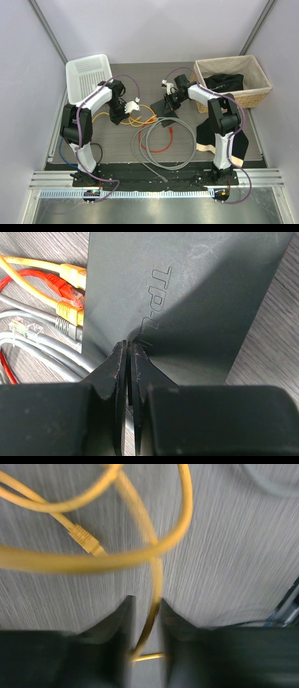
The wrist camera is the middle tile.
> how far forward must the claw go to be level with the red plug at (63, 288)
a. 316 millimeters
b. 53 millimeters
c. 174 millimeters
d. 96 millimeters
b
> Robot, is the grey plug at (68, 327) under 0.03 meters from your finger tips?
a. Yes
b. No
b
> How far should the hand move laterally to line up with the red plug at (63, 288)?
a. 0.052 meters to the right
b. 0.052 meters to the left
b
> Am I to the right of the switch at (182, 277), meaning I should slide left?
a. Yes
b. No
b
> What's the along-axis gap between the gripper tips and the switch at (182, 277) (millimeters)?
10 millimeters
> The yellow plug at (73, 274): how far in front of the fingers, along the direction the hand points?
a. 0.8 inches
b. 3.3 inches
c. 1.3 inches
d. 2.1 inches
d
